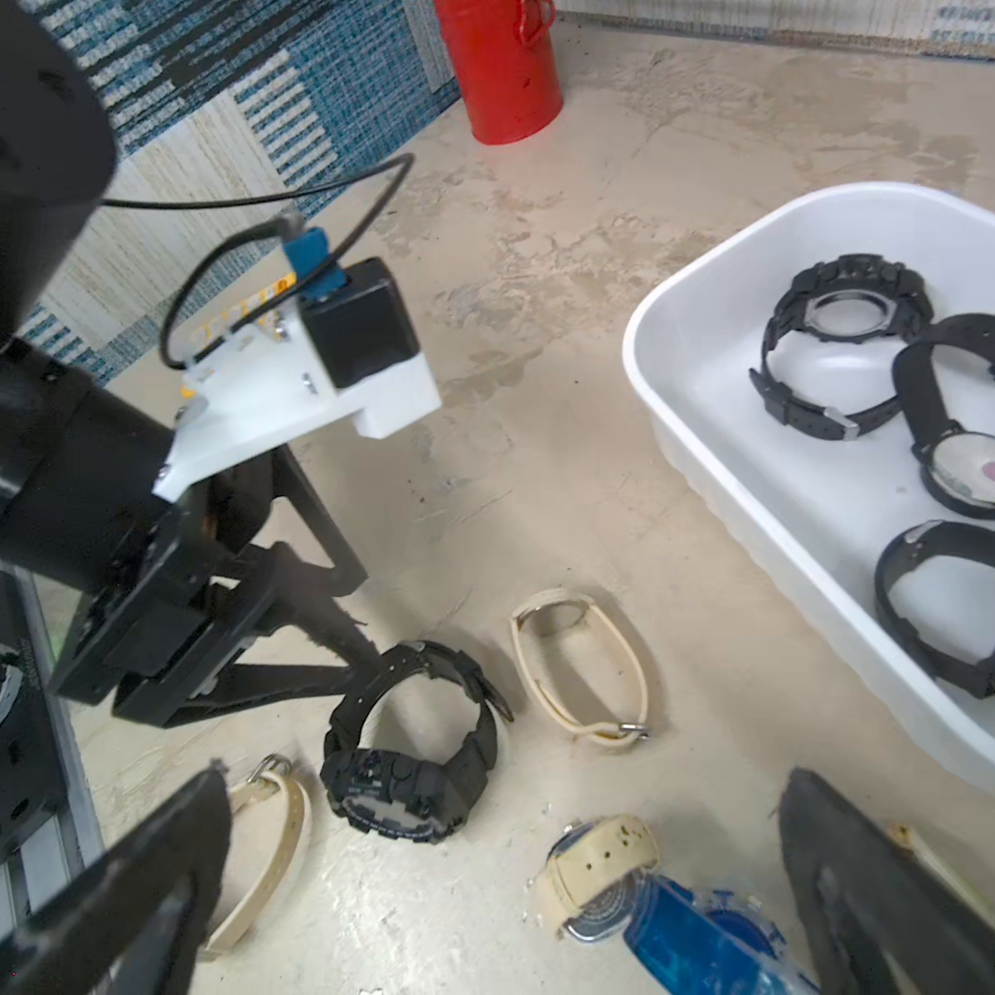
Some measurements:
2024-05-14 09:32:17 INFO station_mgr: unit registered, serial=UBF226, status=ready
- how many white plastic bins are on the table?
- just one
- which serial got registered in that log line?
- UBF226
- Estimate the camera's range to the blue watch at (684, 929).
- Roughly 5.9 inches.
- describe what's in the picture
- A black robot gripper reaches toward a black watch on a worn beige surface, with cream and blue watches nearby and more black watches in a white bin.
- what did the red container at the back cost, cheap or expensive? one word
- Unknown
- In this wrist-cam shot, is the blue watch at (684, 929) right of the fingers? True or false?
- True.
